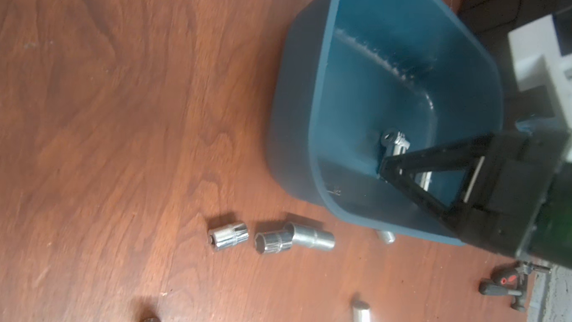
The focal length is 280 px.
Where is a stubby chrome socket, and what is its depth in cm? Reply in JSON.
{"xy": [232, 234], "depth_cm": 19.7}
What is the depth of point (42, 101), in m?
0.150
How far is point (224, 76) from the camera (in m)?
0.201
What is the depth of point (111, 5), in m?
0.162
